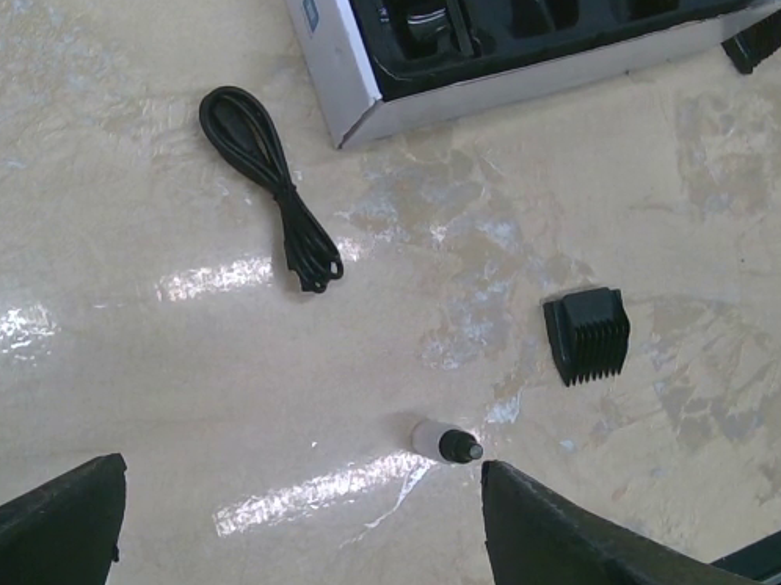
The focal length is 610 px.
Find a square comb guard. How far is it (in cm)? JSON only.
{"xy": [587, 336], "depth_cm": 35.2}
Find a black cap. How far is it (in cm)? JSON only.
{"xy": [444, 443], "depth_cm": 30.4}
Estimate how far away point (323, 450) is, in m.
0.323
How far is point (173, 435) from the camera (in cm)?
30.1
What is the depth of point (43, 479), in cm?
28.4
